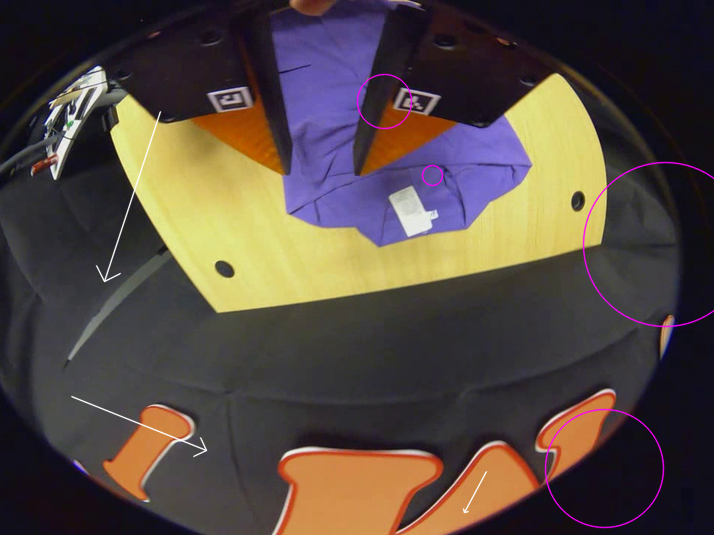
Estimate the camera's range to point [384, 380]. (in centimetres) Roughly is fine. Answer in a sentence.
The range from the camera to point [384, 380] is 28 cm.
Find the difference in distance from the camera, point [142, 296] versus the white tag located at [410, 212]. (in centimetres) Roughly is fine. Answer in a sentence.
The range offset of point [142, 296] beyond the white tag located at [410, 212] is 24 cm.
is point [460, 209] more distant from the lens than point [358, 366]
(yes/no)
Yes
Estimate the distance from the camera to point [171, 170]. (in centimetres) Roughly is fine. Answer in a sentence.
Looking through the camera, point [171, 170] is about 35 cm away.
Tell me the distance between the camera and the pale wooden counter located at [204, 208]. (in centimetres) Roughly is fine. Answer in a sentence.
The range from the camera to the pale wooden counter located at [204, 208] is 42 cm.
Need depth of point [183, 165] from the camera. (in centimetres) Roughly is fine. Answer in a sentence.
Point [183, 165] appears at a camera distance of 35 cm.
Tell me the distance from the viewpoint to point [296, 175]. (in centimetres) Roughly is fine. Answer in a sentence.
The camera is separated from point [296, 175] by 38 cm.
